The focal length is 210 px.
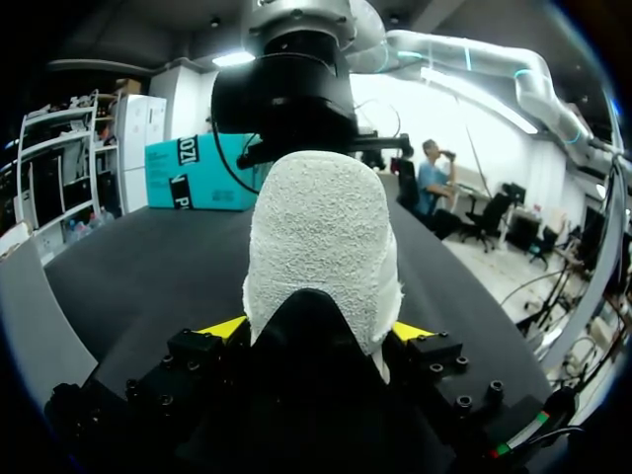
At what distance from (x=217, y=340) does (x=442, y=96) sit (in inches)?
154.96

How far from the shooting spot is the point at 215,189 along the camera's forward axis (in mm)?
370

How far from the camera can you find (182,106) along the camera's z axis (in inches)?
91.09

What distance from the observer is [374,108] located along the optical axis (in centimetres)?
260.3

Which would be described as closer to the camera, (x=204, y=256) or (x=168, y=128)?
(x=204, y=256)

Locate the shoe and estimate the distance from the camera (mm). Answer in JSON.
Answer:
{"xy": [321, 226], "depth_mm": 82}

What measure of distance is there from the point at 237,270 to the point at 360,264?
0.161 meters

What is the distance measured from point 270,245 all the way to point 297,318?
3.1 cm

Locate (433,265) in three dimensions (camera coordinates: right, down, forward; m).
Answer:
(0.156, 0.030, 0.251)

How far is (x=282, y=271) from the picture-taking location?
83 mm

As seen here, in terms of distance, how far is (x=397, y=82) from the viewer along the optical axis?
2.360 meters

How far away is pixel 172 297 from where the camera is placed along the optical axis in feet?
0.492

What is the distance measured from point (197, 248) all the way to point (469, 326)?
12.59 inches

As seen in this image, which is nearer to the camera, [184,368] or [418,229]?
[184,368]

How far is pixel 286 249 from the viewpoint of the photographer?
0.083m

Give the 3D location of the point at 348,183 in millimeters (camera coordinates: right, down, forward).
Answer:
(12, -24, 81)

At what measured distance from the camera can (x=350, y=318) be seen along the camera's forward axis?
8.1cm
